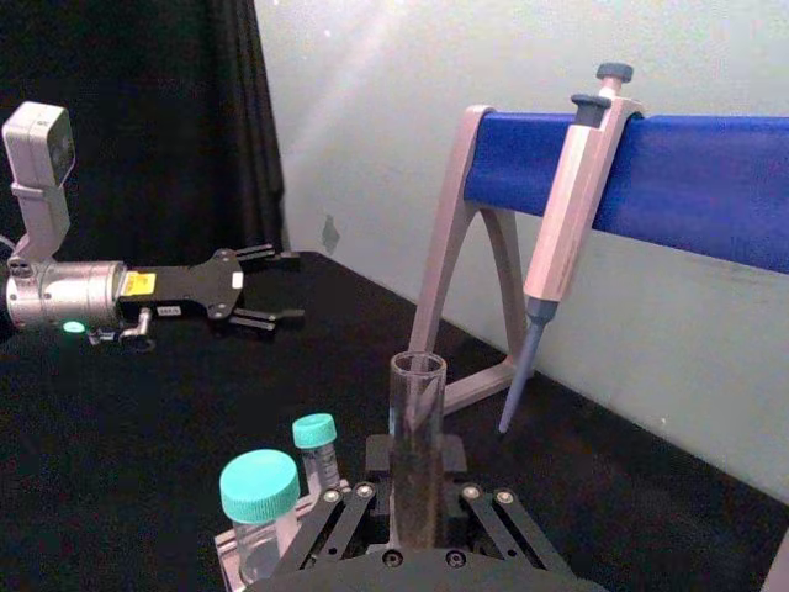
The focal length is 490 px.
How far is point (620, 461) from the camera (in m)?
0.394
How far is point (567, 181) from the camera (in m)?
0.274
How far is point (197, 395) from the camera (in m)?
0.496
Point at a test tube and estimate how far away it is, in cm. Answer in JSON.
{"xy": [409, 455], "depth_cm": 14.1}
